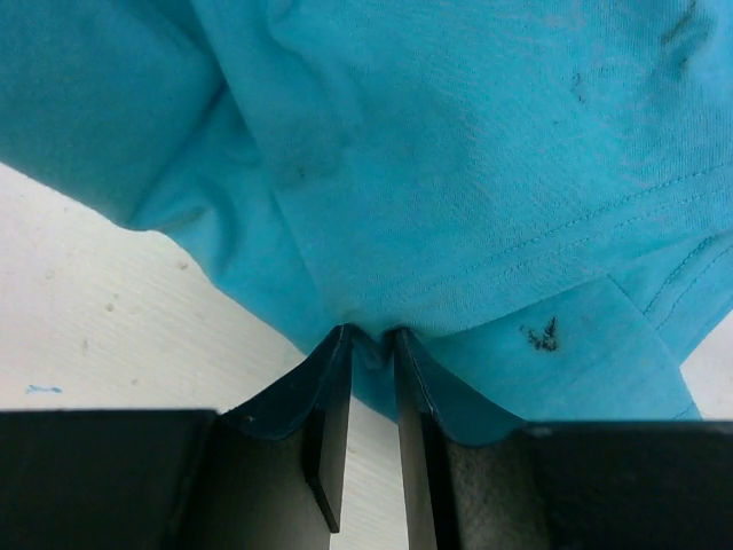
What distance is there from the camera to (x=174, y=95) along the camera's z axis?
0.122 m

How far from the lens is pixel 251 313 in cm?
16.0

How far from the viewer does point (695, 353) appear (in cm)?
14.9

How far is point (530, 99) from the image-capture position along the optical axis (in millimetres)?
129

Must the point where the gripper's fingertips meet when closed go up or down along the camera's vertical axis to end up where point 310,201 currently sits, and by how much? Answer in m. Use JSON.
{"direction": "up", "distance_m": 0.044}

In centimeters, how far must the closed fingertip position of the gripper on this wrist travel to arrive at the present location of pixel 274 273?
3.9

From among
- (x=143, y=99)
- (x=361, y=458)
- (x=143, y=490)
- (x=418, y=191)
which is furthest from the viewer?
(x=361, y=458)

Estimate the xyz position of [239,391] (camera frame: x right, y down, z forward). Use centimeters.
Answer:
(-5.3, 4.2, 17.5)

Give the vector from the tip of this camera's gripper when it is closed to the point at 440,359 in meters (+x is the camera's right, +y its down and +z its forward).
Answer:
(0.023, 0.008, 0.004)

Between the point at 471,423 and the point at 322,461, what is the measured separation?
34 millimetres

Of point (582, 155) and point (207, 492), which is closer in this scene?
point (207, 492)

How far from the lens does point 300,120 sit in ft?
0.440

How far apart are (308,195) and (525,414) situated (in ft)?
0.334

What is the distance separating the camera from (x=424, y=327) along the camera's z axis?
0.147m

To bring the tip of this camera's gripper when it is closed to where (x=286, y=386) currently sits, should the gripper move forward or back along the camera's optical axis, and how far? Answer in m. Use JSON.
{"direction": "back", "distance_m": 0.056}

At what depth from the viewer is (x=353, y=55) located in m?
0.130

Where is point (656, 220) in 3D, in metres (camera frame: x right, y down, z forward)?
(0.082, -0.018, 0.130)

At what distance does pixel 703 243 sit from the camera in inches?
5.37

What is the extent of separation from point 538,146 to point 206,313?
0.416 ft

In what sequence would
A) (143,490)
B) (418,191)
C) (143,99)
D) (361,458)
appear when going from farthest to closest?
(361,458), (418,191), (143,99), (143,490)

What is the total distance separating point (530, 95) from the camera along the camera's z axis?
0.128 meters

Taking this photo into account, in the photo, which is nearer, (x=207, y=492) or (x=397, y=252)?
(x=207, y=492)

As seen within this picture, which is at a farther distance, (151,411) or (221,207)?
(221,207)

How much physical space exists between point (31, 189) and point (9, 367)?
0.256 ft

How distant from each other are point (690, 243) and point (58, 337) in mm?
228

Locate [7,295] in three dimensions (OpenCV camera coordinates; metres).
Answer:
(-0.144, 0.005, 0.174)

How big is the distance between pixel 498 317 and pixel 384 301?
37 mm
